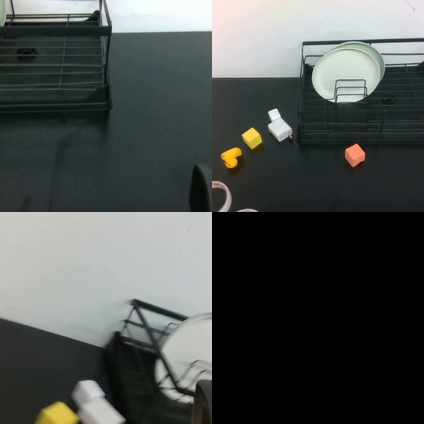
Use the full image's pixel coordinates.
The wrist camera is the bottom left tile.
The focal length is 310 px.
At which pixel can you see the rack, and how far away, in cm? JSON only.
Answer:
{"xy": [133, 366], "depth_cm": 67.6}

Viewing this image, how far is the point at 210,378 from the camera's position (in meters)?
0.69

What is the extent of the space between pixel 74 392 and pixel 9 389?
111 mm

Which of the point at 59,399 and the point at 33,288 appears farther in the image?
the point at 33,288

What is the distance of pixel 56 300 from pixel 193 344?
0.31 m

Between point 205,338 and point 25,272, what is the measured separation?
0.40 m

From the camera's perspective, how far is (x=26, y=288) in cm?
64.6

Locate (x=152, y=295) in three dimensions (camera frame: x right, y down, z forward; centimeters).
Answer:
(10.6, -5.2, 70.4)

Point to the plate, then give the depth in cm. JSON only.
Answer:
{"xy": [203, 350], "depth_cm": 66.9}

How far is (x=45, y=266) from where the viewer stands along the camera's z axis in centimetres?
63.0

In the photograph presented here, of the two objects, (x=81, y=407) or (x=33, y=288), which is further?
(x=33, y=288)

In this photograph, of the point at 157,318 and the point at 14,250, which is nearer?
the point at 14,250

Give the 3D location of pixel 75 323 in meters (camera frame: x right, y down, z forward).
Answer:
(-0.068, 0.012, 0.703)

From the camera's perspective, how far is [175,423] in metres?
0.56

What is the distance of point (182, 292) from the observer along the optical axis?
2.338 ft

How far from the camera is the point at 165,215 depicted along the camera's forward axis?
621 millimetres

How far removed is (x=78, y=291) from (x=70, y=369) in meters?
0.17

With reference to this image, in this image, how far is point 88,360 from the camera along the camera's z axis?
645mm

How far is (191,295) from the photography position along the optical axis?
0.72m
